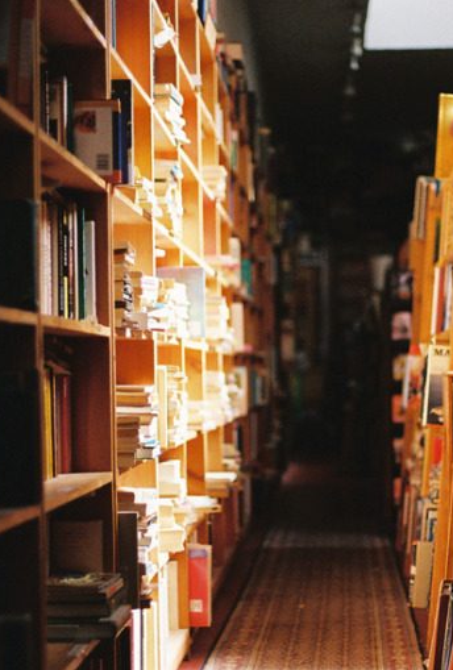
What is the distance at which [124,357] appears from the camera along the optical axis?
8.79 feet

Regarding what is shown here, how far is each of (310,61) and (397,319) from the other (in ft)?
11.5

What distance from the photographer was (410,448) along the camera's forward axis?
463 cm

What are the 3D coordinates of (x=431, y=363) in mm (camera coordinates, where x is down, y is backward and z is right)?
(117, -3272, 825)

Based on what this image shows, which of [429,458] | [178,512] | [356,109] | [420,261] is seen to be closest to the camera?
[178,512]

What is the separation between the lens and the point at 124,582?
2.12 m

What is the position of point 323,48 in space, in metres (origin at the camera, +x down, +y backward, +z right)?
(-2.78, -7.90, 0.94)

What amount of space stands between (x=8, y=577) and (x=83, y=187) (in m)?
0.97

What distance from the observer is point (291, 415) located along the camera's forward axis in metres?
11.3

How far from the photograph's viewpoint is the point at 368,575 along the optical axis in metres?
4.67

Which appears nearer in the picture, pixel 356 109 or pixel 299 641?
pixel 299 641

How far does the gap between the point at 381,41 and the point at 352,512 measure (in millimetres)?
4287

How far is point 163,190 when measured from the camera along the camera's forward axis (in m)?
2.91

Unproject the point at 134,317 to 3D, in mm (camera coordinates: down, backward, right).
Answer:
(-50, -2390, -266)

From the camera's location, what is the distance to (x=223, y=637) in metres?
3.56

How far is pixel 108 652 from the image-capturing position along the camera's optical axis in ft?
6.91

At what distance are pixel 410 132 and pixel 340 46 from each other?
3041 millimetres

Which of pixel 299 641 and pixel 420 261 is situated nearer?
pixel 299 641

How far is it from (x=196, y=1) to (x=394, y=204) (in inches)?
325

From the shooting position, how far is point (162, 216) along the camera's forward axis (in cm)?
288

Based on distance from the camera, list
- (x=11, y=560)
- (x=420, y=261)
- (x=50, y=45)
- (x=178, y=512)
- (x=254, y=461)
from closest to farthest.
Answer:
1. (x=11, y=560)
2. (x=50, y=45)
3. (x=178, y=512)
4. (x=420, y=261)
5. (x=254, y=461)

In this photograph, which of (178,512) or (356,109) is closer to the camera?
(178,512)

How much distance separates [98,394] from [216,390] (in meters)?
1.90
